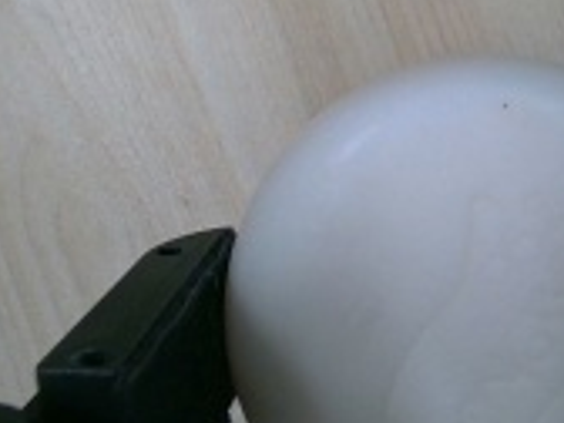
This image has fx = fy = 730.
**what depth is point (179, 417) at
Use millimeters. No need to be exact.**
79 mm

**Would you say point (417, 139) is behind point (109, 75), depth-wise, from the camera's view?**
nope

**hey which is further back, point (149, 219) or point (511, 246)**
point (149, 219)

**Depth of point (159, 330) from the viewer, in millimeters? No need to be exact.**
76 mm

